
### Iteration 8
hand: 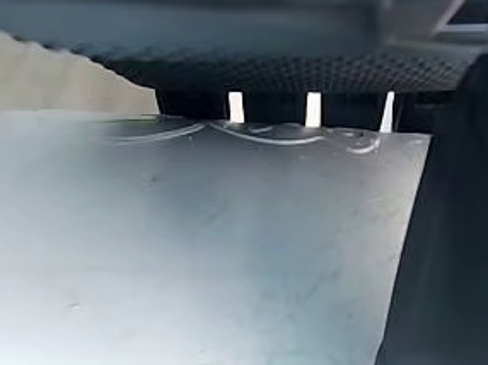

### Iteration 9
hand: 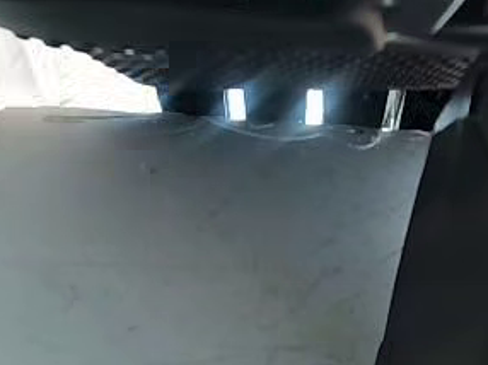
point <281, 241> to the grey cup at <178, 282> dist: 1.7 centimeters
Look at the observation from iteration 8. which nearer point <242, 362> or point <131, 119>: point <242, 362>
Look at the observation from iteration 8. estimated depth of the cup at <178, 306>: 7.8 centimeters
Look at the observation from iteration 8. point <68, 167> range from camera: 8.9 centimeters
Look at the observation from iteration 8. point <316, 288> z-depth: 7.7 centimeters
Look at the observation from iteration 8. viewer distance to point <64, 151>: 9.2 centimeters
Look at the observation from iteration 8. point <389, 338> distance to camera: 6.6 centimeters
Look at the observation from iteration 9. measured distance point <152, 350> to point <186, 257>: 1.6 centimeters
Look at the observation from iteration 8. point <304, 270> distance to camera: 7.8 centimeters
